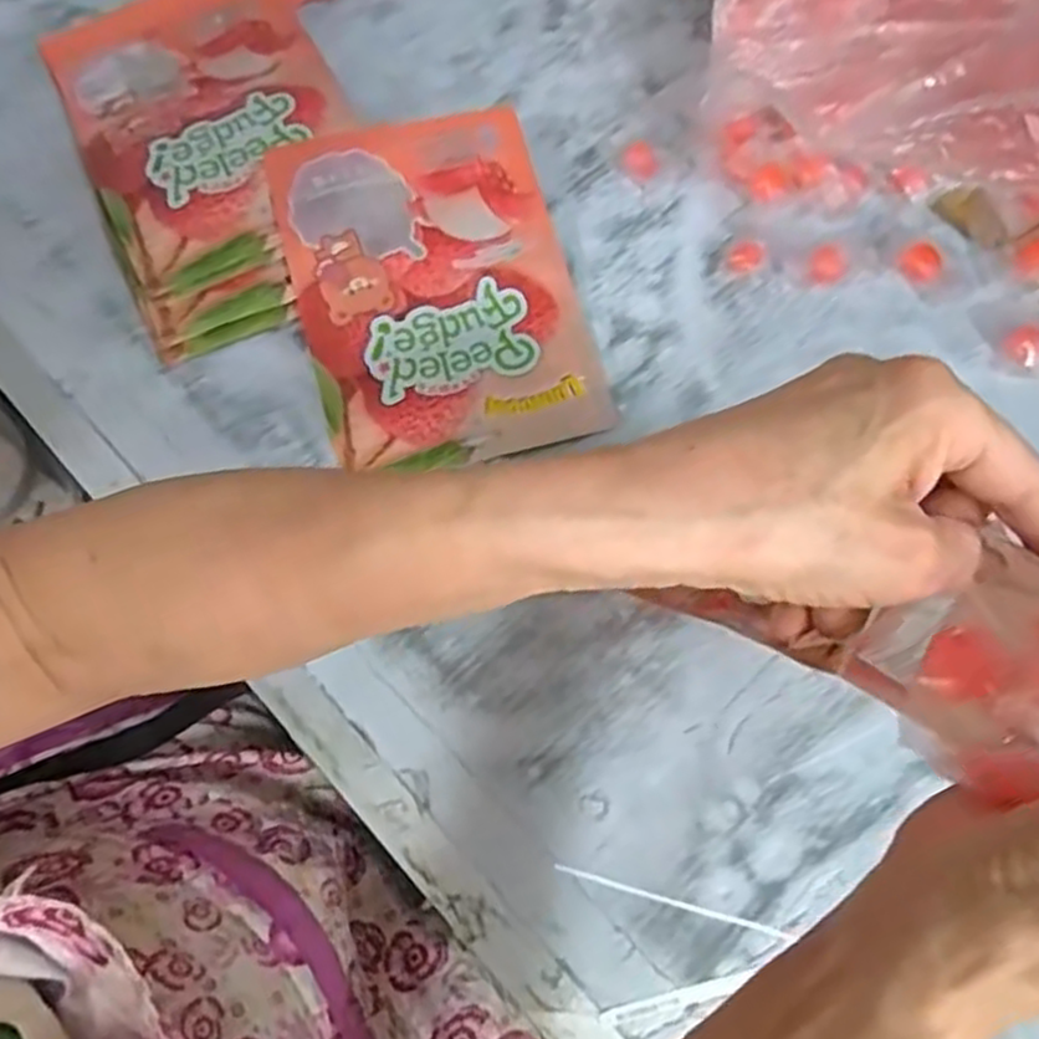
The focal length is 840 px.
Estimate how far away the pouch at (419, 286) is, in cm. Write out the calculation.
Opposite edges: (387, 124), (479, 461)
Physical span ≈ 20.0 cm
Span in the image = √((479 − 387)² + (461 − 124)²) = 349 px
Distance from the camera = focal length × physical span ÷ span in the image = 840 × 20.0 ÷ 349 = 48.1 cm
